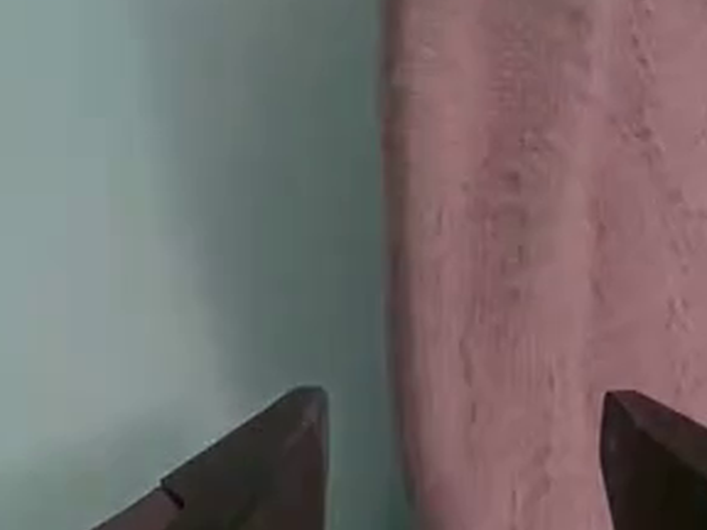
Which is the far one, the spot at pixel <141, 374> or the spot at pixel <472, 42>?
spot at pixel <472, 42>
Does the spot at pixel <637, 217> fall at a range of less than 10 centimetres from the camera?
no
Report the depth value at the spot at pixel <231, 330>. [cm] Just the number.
13.6
